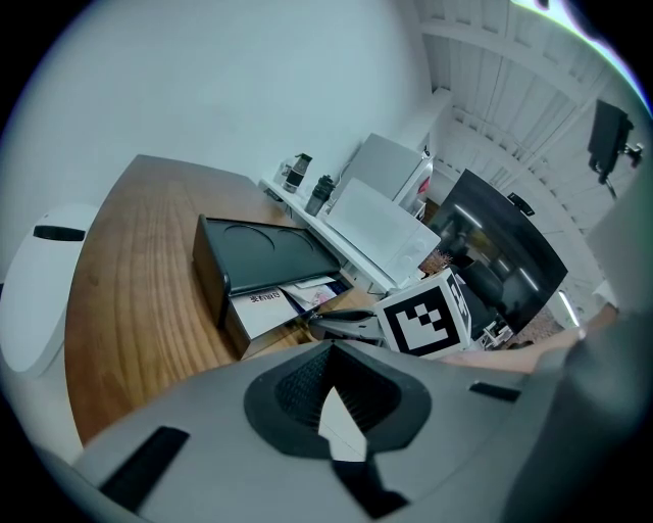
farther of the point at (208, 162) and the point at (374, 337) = The point at (208, 162)
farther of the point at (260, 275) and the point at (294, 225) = The point at (294, 225)
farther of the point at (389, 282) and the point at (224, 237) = The point at (389, 282)
